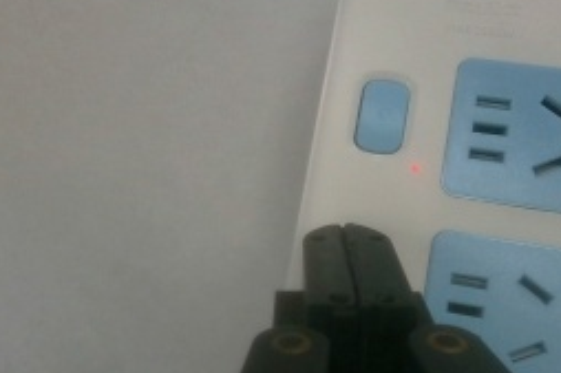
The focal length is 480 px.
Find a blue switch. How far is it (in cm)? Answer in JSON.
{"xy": [385, 113], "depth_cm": 11.4}
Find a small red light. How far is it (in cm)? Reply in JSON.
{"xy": [414, 168], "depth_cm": 11.2}
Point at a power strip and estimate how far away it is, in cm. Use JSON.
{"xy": [495, 188], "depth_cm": 10.9}
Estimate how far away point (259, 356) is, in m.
0.069
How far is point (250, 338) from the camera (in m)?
0.139
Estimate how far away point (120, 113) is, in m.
0.151
